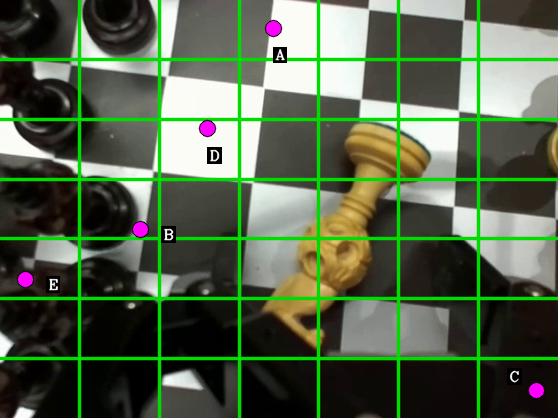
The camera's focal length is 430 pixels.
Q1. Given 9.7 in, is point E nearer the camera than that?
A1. yes

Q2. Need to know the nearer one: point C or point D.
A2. point C

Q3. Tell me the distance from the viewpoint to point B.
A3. about 6.4 in

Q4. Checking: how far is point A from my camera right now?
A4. about 7.0 in

